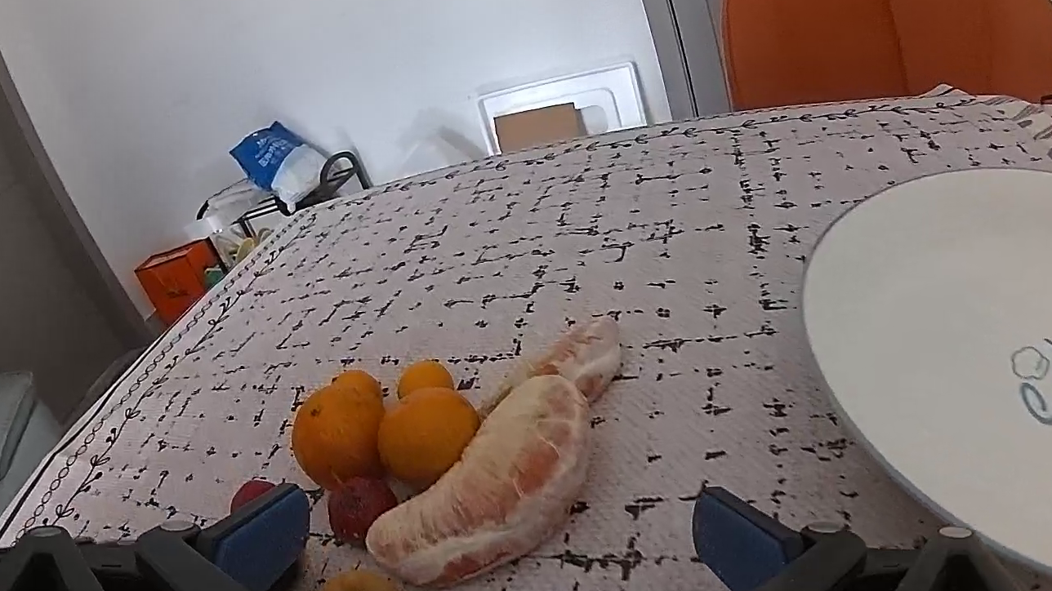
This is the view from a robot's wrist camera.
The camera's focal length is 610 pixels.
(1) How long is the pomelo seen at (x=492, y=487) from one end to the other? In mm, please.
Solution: 80
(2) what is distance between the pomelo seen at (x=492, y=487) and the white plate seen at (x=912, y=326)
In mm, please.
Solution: 159
